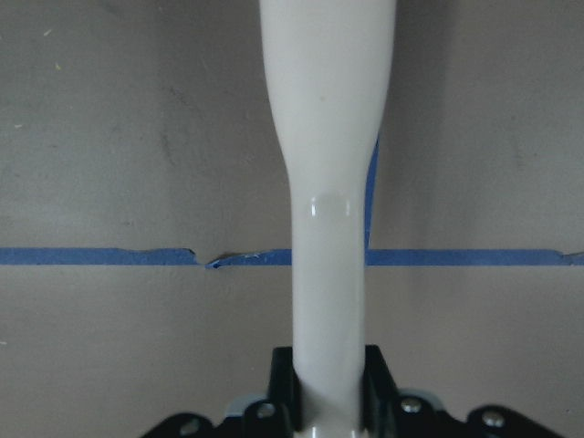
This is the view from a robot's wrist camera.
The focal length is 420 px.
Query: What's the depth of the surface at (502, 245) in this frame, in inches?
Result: Roughly 8.5 in
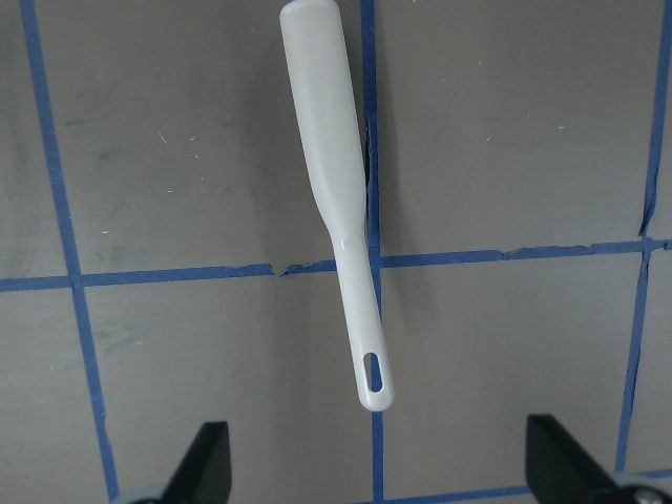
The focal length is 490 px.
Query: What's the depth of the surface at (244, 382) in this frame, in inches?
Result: Roughly 16.3 in
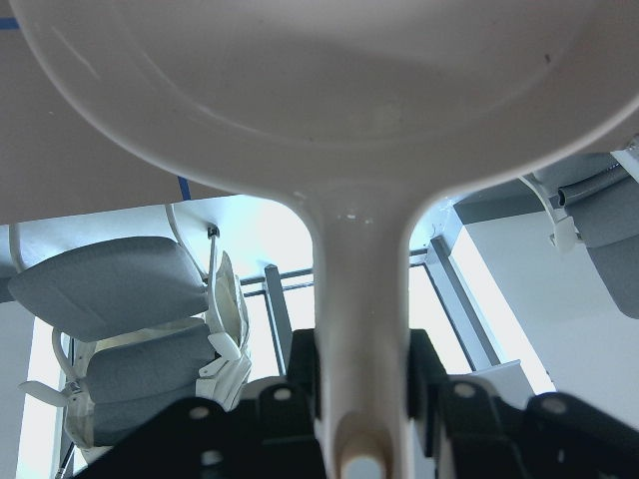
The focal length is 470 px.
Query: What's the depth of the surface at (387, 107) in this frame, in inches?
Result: Roughly 7.6 in
